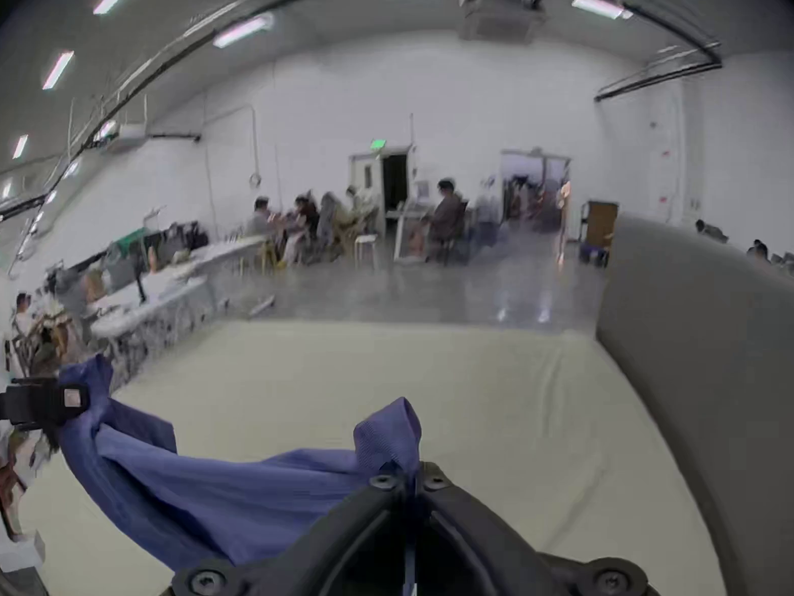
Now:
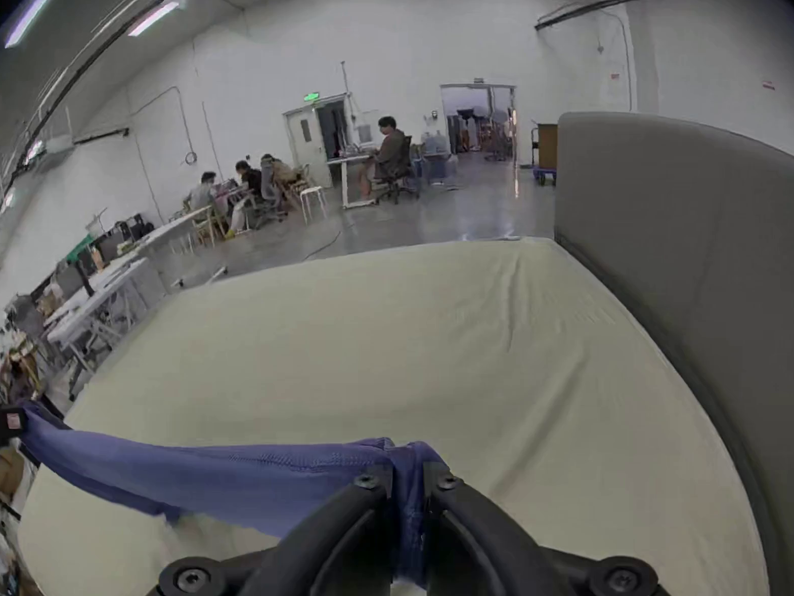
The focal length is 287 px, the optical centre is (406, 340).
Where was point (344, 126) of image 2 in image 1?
[405, 180]
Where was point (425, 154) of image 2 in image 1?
[478, 219]
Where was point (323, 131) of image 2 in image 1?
[385, 180]
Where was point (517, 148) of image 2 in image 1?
[566, 220]
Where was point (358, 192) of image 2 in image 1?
[410, 247]
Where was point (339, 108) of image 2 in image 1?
[402, 161]
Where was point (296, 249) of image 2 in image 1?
[343, 295]
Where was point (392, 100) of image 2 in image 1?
[454, 159]
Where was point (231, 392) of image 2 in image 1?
[278, 442]
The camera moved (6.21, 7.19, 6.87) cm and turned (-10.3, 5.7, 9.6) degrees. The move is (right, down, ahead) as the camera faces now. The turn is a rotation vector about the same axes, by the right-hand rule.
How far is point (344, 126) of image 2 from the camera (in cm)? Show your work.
Match in image 1: (405, 180)
Lens distortion: too large to triangulate
Depth ≈ 506.8 cm
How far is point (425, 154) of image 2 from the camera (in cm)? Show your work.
Match in image 1: (478, 219)
Lens distortion: too large to triangulate
Depth ≈ 486.6 cm
